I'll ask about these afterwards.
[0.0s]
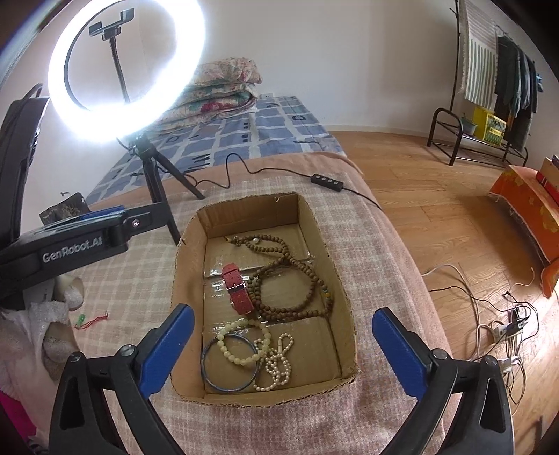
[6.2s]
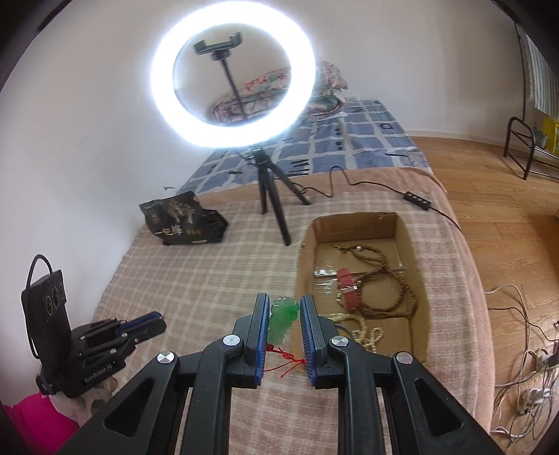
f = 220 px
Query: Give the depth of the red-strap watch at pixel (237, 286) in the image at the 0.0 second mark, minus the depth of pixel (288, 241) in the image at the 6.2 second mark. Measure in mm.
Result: -233
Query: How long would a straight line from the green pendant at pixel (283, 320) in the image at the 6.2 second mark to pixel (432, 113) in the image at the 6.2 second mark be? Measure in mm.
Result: 1809
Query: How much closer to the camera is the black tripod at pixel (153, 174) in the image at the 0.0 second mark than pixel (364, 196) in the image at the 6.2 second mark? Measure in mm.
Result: 175
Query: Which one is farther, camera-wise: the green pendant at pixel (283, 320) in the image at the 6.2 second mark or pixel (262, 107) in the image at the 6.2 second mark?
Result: pixel (262, 107) in the image at the 6.2 second mark
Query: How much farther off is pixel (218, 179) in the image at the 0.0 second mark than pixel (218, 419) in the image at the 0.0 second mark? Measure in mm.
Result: 308
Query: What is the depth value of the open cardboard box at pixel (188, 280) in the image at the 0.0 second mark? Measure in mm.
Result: 252
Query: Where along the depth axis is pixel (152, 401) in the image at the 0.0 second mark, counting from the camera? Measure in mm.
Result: 176
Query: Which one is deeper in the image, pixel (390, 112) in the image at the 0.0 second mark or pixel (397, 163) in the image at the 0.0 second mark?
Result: pixel (390, 112) in the image at the 0.0 second mark
